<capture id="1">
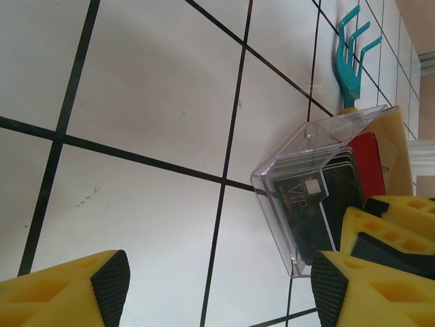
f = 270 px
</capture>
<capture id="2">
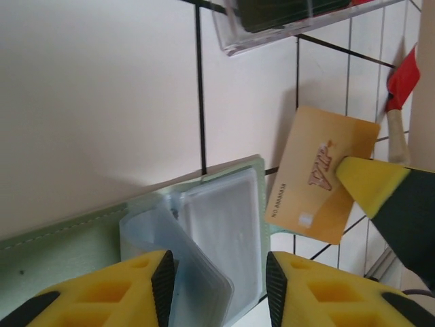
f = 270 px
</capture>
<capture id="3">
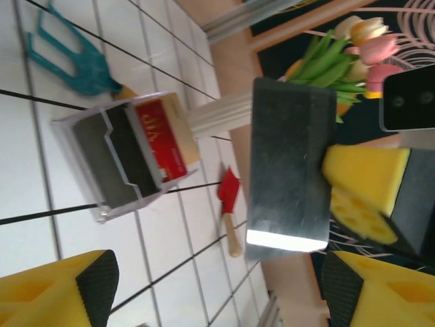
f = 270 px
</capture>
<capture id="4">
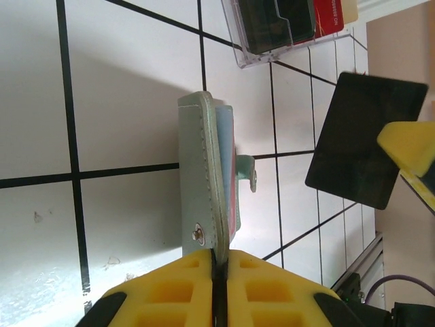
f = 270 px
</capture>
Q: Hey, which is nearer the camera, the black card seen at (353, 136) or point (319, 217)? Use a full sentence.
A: Weighing the black card seen at (353, 136) against point (319, 217) for camera distance, the nearer is the black card seen at (353, 136).
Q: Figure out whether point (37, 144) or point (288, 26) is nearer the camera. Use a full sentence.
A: Of point (288, 26) and point (37, 144), the one in front from the camera's view is point (37, 144).
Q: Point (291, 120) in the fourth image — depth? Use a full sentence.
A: Seen from the camera, point (291, 120) in the fourth image lies at a depth of 12.3 inches.
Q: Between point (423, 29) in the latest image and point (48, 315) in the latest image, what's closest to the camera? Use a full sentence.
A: Out of point (423, 29) in the latest image and point (48, 315) in the latest image, closest to the camera is point (48, 315) in the latest image.
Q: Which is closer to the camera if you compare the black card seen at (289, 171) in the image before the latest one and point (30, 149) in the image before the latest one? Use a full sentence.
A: In the comparison between the black card seen at (289, 171) in the image before the latest one and point (30, 149) in the image before the latest one, the closer to the camera is the black card seen at (289, 171) in the image before the latest one.
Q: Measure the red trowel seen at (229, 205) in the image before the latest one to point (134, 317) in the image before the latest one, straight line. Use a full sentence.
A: From the red trowel seen at (229, 205) in the image before the latest one to point (134, 317) in the image before the latest one it is 11.9 inches.
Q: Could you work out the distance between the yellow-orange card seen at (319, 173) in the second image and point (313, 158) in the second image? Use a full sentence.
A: The estimated distance from point (313, 158) in the second image to the yellow-orange card seen at (319, 173) in the second image is 0.4 inches.
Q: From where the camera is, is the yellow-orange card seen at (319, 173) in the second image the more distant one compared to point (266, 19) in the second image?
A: Yes
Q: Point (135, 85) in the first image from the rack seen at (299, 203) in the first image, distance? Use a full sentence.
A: The real-world distance between point (135, 85) in the first image and the rack seen at (299, 203) in the first image is approximately 5.5 inches.
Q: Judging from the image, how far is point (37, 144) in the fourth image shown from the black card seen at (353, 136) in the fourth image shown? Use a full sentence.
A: In the real scene, point (37, 144) in the fourth image shown and the black card seen at (353, 136) in the fourth image shown are separated by 7.4 inches, point to point.
